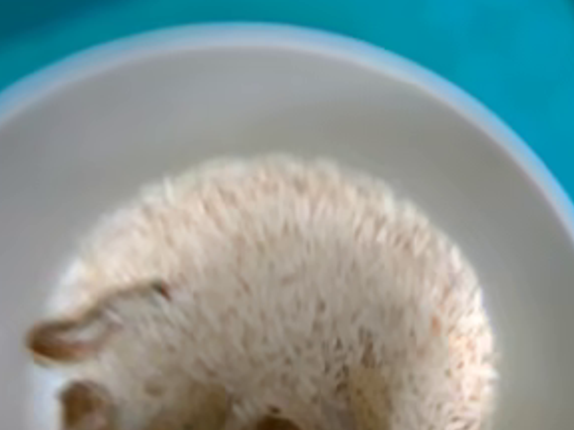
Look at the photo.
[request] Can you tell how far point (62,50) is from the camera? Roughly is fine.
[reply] Approx. 16 centimeters
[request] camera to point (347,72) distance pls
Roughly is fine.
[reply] Approx. 11 centimeters
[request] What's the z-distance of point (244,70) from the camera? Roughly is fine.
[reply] Approx. 12 centimeters
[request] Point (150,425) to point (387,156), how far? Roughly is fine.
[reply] Approx. 7 centimeters
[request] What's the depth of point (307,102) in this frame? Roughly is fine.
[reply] Approx. 12 centimeters
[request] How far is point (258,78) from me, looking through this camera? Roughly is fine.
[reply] Approx. 12 centimeters
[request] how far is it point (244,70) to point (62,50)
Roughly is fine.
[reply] Approx. 7 centimeters
